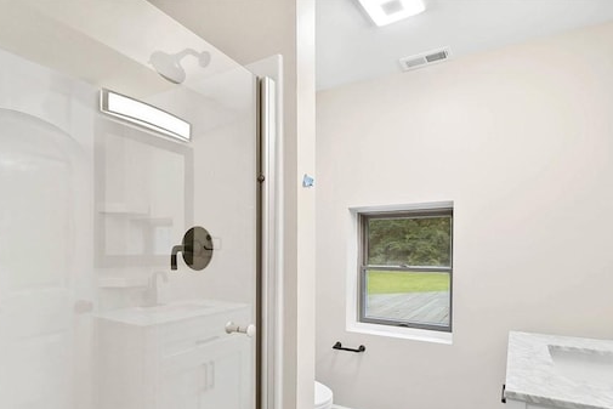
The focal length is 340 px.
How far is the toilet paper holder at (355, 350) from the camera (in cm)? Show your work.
Edges: (333, 345), (365, 350)
Physical size ~ 24.2 cm
Size in the image = sqrt((365 - 333)**2 + (350 - 345)**2) = 32 px
Depth = focal length * physical size / size in the image = 340 * 24.2 / 32 = 257.1 cm
